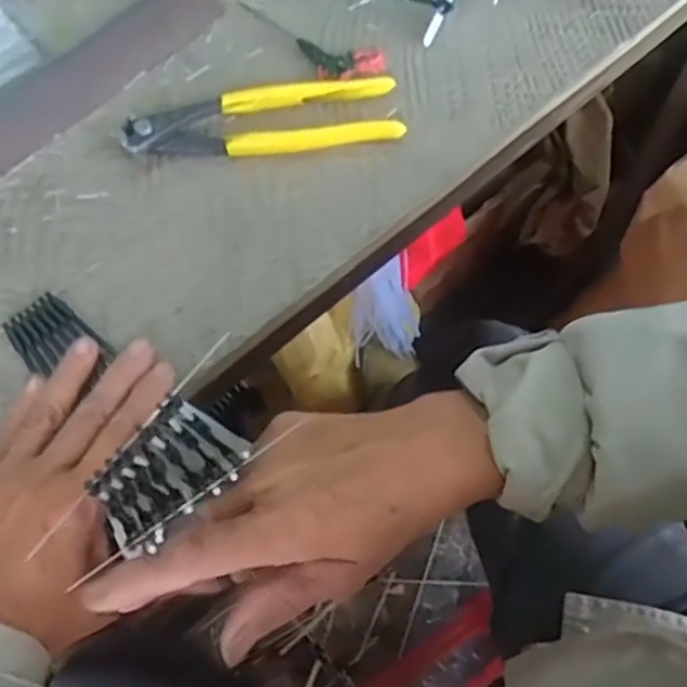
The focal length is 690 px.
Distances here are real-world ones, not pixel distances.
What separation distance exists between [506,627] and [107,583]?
1.242 ft

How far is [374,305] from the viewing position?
0.891 metres

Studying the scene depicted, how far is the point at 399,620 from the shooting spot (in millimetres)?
1037

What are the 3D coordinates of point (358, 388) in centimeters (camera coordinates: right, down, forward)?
(2.1, 6.6, 101.1)

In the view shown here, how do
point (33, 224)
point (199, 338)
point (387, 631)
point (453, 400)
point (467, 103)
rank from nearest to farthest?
point (453, 400)
point (199, 338)
point (33, 224)
point (467, 103)
point (387, 631)

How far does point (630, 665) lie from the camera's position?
1.223ft

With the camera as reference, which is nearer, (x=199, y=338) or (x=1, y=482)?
(x=1, y=482)

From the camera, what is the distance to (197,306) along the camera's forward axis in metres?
0.366

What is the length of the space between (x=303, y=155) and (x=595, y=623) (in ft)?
1.210

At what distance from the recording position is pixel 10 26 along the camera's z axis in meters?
0.454

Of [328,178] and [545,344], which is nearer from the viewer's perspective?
[545,344]

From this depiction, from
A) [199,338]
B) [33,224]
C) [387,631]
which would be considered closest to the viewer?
[199,338]

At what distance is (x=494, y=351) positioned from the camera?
32.1cm

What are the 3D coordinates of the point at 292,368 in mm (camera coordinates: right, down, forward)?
(-68, 34, 906)

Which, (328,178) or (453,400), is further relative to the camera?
(328,178)

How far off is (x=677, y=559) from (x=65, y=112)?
20.08 inches

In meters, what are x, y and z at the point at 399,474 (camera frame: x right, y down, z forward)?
(0.023, 0.053, 0.279)

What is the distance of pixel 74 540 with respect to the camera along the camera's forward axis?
290 mm

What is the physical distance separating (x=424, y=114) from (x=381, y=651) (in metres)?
0.837

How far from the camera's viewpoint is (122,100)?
43.6 cm

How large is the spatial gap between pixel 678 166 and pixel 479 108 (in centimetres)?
43.0

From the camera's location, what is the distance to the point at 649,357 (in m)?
0.282

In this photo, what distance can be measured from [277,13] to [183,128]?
0.123 meters
